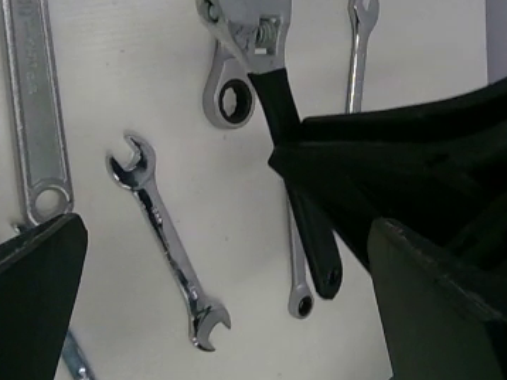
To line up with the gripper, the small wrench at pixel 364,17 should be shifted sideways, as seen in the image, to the left.
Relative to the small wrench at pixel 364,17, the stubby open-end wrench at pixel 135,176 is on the left in the image.
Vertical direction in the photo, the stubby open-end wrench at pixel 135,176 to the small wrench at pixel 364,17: up.
